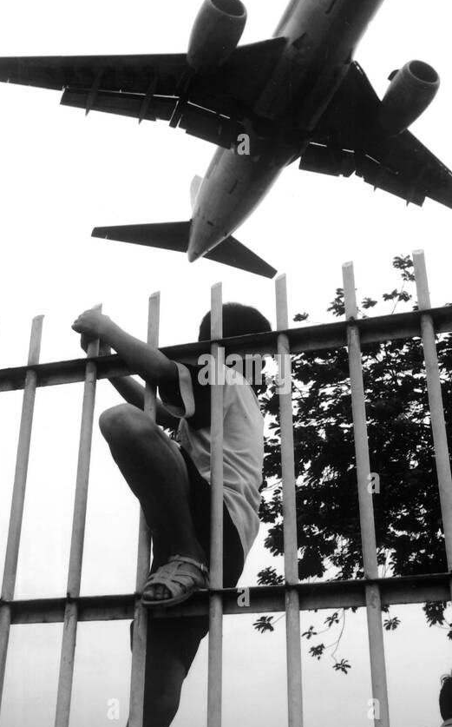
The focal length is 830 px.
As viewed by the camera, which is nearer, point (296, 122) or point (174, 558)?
point (174, 558)

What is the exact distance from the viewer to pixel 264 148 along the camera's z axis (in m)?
13.8

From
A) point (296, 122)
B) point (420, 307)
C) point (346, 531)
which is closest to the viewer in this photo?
point (420, 307)

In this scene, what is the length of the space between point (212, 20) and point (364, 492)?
1052 cm

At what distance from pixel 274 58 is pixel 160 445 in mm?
11177

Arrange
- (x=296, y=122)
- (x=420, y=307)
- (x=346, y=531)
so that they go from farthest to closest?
(x=296, y=122)
(x=346, y=531)
(x=420, y=307)

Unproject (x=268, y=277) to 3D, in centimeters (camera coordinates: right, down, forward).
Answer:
(93, -187, 1826)

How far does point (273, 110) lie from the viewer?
13375mm

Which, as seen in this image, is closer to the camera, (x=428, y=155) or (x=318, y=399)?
(x=318, y=399)

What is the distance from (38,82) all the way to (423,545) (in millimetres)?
9087

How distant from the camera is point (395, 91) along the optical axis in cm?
1337

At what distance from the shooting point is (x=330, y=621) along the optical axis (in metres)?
6.14

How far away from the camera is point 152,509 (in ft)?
8.62

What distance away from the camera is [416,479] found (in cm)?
1005

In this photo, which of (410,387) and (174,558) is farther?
(410,387)

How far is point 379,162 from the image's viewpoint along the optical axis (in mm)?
15306

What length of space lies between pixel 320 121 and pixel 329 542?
7443 mm

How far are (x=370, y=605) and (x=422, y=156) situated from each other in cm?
1421

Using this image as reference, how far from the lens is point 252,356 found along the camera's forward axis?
9.08 ft

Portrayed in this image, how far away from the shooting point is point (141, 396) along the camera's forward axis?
2.99 metres

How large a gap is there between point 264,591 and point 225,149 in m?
12.8

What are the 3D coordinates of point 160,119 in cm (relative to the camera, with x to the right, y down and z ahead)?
(-109, -409, 1428)

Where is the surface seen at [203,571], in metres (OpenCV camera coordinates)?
(-0.07, 0.64, 2.52)
